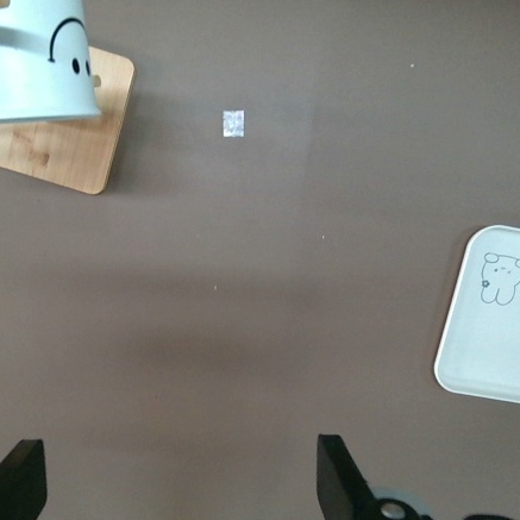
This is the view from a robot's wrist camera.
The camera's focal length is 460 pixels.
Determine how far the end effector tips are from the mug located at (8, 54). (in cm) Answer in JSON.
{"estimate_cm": 23.3}
